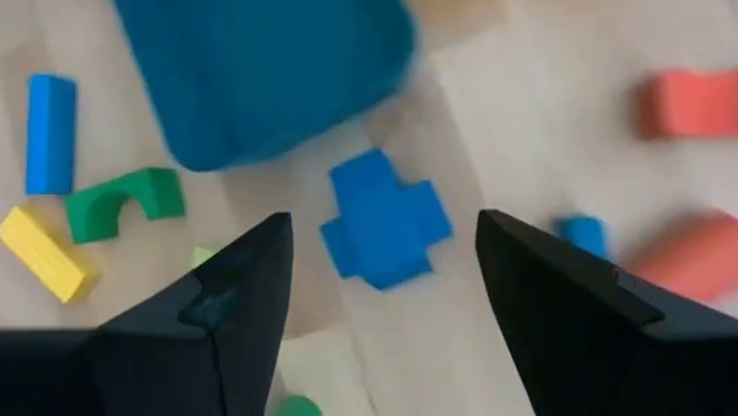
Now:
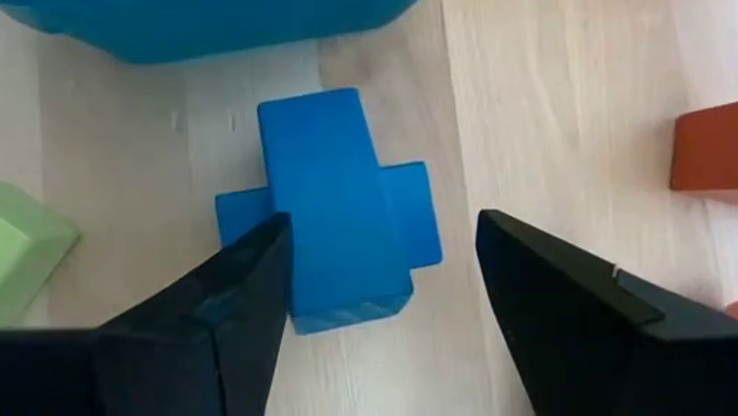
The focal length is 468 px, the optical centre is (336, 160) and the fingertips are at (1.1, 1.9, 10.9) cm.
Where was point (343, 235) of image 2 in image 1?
[380, 236]
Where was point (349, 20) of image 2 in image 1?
[370, 101]
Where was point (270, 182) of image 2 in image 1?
[342, 214]
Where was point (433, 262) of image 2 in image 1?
[444, 236]
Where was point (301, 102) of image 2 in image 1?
[353, 164]
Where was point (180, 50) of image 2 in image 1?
[283, 150]
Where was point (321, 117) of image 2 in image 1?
[365, 171]
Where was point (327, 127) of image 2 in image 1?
[368, 176]
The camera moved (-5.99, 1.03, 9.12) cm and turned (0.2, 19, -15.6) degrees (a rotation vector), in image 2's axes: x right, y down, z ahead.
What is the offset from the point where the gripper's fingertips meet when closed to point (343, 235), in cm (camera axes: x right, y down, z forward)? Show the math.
Same point in image 1: (380, 236)
Lens distortion: small
With the camera's turn undone = (380, 236) rotated by (-0.2, -19, 15.6) degrees = (201, 228)
Parallax in x = 201 − 343 = -142 px
Pixels from centre = 201 − 336 = -135 px
Depth = (focal length × move right − pixels from centre × move ahead) ÷ parallax = (468 × (-5.99) − (-135) × 9.12) ÷ (-142) = (-2803.32 − (-1231.2)) ÷ (-142) = -1572.12 ÷ (-142) = 11.1 cm
Right of the camera = (x − centre x) × depth ÷ focal length = (343 − 336) × 11.1 ÷ 468 = 0.2 cm
Down from the camera = (y − centre y) × depth ÷ focal length = (235 − 160) × 11.1 ÷ 468 = 1.8 cm
From the fingertips = (right, down, depth) − fingertips = (0.2, 1.8, 11.1) − (1.1, 1.9, 10.9) = (-0.9, -0.1, 0.2) cm
Between the fingers? yes
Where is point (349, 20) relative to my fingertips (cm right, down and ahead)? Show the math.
Same point in image 1: (370, 101)
Lens distortion: small
With the camera's turn undone = (370, 101) rotated by (-0.2, -19, 15.6) degrees = (229, 91)
Parallax in x = 229 − 349 = -120 px
Pixels from centre = 229 − 336 = -107 px
Depth = (focal length × move right − pixels from centre × move ahead) ÷ parallax = (468 × (-5.99) − (-107) × 9.12) ÷ (-120) = (-2803.32 − (-975.84)) ÷ (-120) = -1827.48 ÷ (-120) = 15.2 cm
Right of the camera = (x − centre x) × depth ÷ focal length = (349 − 336) × 15.2 ÷ 468 = 0.4 cm
Down from the camera = (y − centre y) × depth ÷ focal length = (20 − 160) × 15.2 ÷ 468 = -4.5 cm
From the fingertips = (right, down, depth) − fingertips = (0.4, -4.5, 15.2) − (1.1, 1.9, 10.9) = (-0.7, -6.4, 4.3) cm
Between the fingers? no
